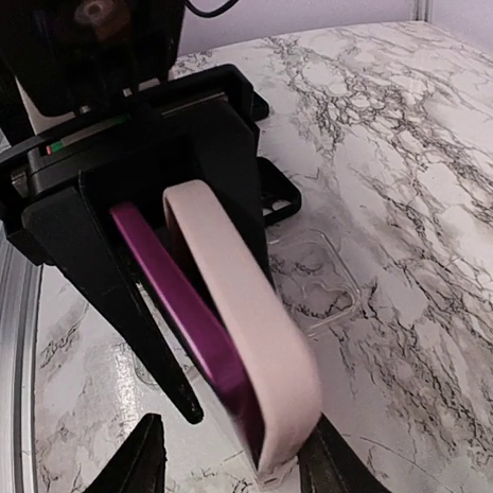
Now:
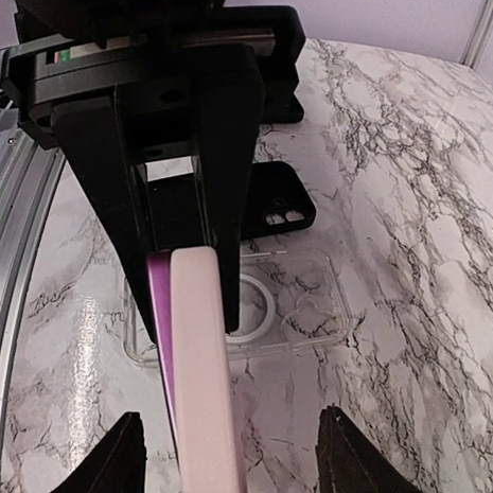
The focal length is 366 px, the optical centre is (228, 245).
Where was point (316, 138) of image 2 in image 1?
[287, 126]
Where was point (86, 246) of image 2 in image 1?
hidden
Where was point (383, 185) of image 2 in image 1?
[364, 152]
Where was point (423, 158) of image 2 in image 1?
[398, 116]
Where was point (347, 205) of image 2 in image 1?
[332, 180]
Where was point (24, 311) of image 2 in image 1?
[37, 362]
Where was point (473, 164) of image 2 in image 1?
[451, 108]
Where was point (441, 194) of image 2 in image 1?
[425, 145]
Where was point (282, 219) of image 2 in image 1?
[269, 211]
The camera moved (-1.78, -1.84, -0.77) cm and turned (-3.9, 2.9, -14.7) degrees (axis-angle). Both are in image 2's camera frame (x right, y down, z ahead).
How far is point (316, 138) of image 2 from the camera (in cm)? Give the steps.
In image 1: (287, 126)
Lens distortion: too large to triangulate
Estimated depth ~ 37.7 cm
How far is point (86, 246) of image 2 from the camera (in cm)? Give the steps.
In image 1: hidden, so can't triangulate
Estimated depth ~ 27.7 cm
